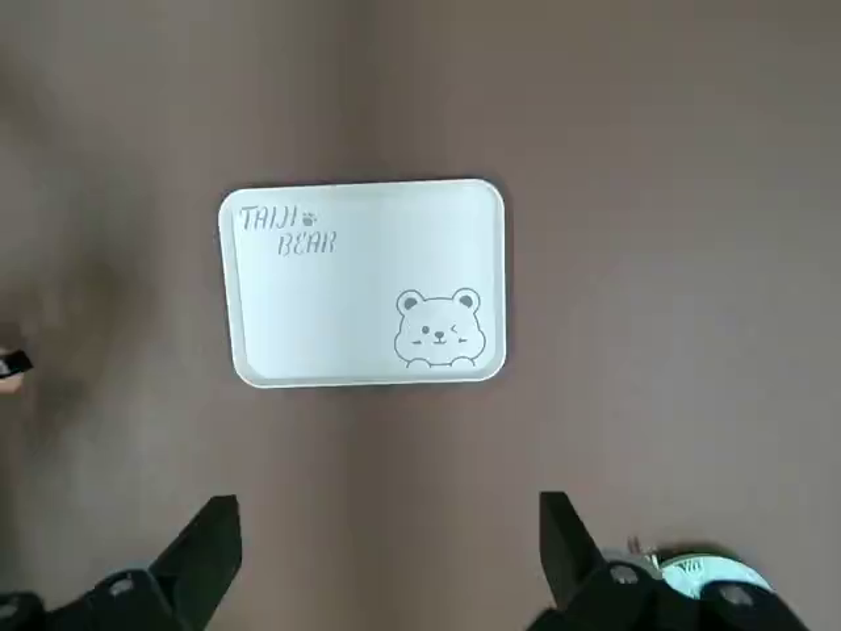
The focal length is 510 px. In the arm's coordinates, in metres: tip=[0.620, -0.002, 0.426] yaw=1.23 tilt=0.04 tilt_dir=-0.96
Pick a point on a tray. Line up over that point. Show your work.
Tray: at (360, 283)
Going straight down, the gripper lands at: (425, 310)
Offset right in the image ≈ -0.070 m
Offset up in the image ≈ 0.031 m
Image right, in the arm's axes = (cos(yaw), sin(yaw)) = (cos(1.23), sin(1.23)) = (0.334, 0.942)
Image up, in the arm's axes = (-sin(yaw), cos(yaw)) = (-0.942, 0.334)
Move = offset right * image right + offset up * image up = -0.070 * (0.334, 0.942) + 0.031 * (-0.942, 0.334) = (-0.053, -0.056) m
Goal = tip + move = (0.620, -0.002) + (-0.053, -0.056) = (0.567, -0.058) m
Length of the move = sqrt((-0.053)^2 + (-0.056)^2) = 0.077 m
Lined up before moving (within 0.02 m)? 0.077 >= 0.02, so no
